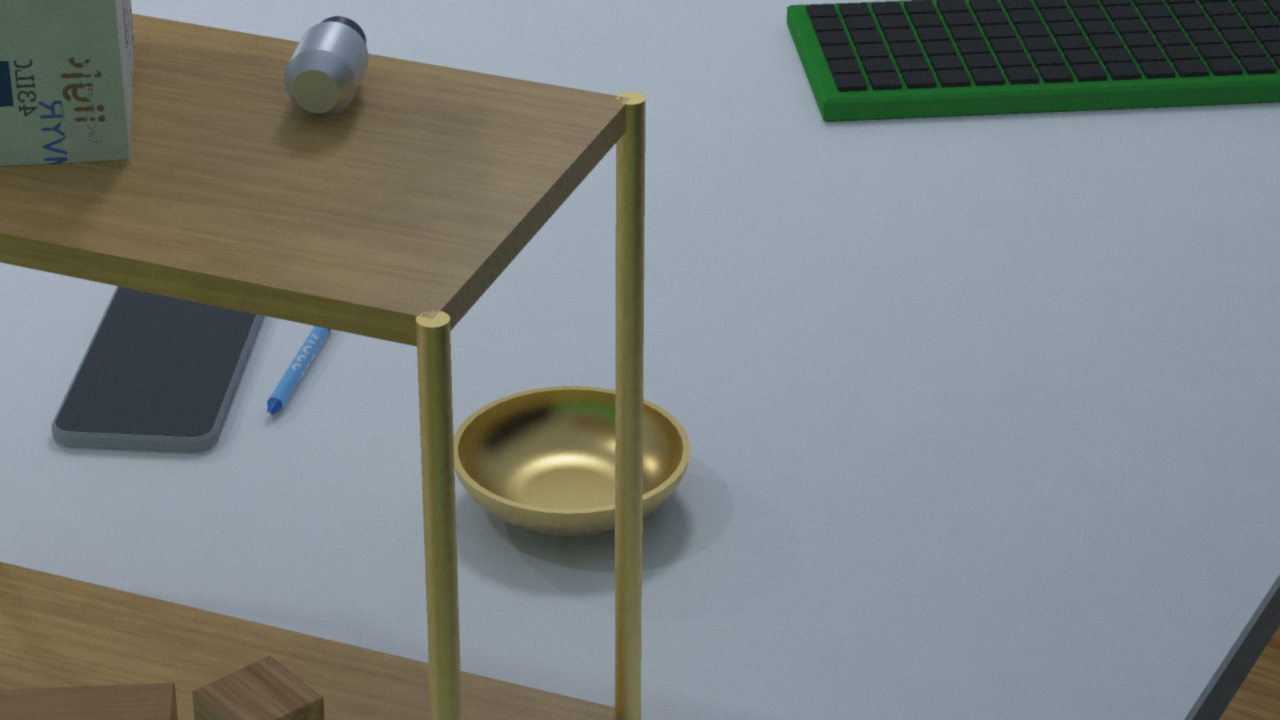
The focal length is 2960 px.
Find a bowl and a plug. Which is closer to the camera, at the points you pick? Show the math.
Bowl: pixel (562, 459), depth ≈ 129.8 cm
Plug: pixel (327, 66), depth ≈ 97.3 cm
Comparison: 97.3 < 129.8
Closer to the camera: plug
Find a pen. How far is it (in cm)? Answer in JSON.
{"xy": [296, 370], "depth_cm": 135.7}
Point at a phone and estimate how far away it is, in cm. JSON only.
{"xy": [157, 375], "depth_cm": 135.0}
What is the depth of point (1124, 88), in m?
1.611
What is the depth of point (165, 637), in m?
1.171
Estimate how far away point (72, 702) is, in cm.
110.2
